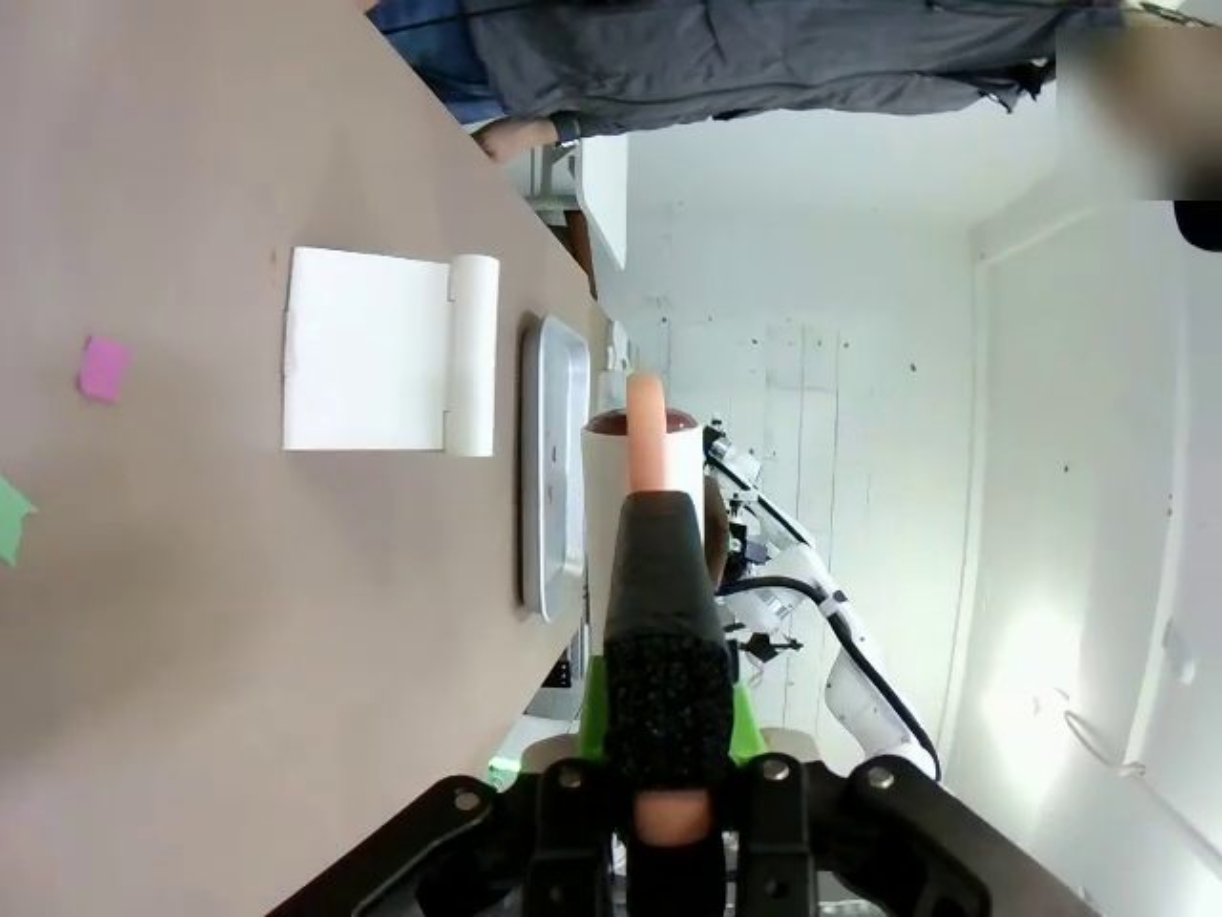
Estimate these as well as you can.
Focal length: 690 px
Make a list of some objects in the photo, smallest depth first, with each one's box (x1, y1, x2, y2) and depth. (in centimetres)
- pink sticky note: [78, 334, 132, 403], 19.7 cm
- white paper towel roll: [445, 254, 500, 457], 34.9 cm
- gray metal tray: [521, 317, 590, 621], 90.7 cm

